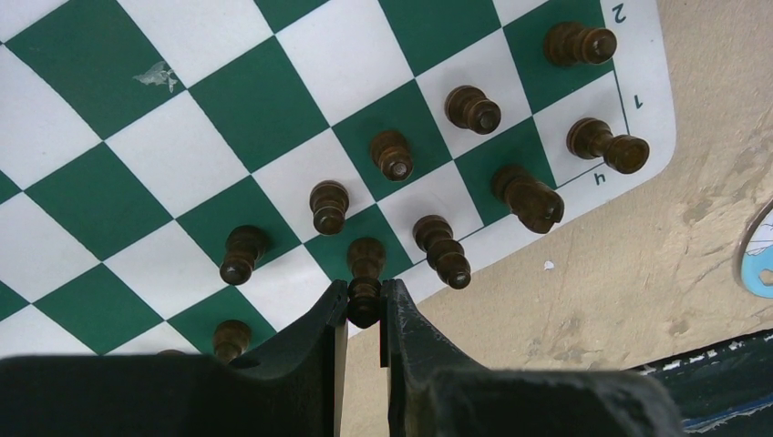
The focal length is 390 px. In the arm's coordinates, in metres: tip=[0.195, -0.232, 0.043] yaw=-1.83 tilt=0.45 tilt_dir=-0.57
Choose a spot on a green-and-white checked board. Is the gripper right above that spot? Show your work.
Green-and-white checked board: at (189, 106)
Spot straight below the gripper: (371, 288)
Offset right in the picture ~ -0.062 m
Offset up in the picture ~ 0.063 m
Picture right, in the arm's axes = (cos(yaw), sin(yaw)) = (cos(-1.83), sin(-1.83)) = (-0.256, -0.967)
Picture up, in the arm's axes = (-sin(yaw), cos(yaw)) = (0.967, -0.256)
Move = offset right * picture right + offset up * picture up = -0.062 * (-0.256, -0.967) + 0.063 * (0.967, -0.256) = (0.077, 0.044) m
Goal = tip + move = (0.195, -0.232) + (0.077, 0.044) = (0.272, -0.188) m
Distance to move = sqrt(0.077**2 + 0.044**2) = 0.089 m
Lined up (within 0.02 m)? 0.089 >= 0.02, so no
